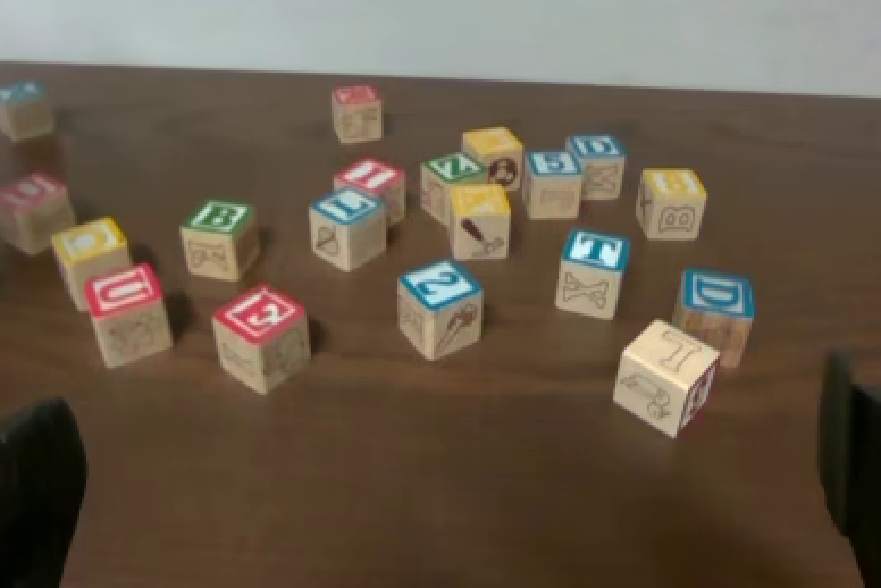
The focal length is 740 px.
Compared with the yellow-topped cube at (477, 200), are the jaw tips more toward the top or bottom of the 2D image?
Bottom
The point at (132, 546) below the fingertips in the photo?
Yes
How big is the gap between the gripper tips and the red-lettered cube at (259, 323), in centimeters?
23.4 cm
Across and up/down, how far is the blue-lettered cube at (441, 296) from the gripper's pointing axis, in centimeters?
0.2 cm to the left; 10.7 cm down
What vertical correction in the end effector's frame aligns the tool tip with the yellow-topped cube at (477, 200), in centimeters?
9.7 cm down
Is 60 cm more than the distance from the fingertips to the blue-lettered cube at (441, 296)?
Yes
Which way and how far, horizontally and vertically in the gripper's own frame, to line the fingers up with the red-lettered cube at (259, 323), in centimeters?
7.9 cm to the left; 10.9 cm down
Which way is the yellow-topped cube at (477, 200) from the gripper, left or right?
Right
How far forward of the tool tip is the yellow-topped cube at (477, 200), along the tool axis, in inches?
11.4 in
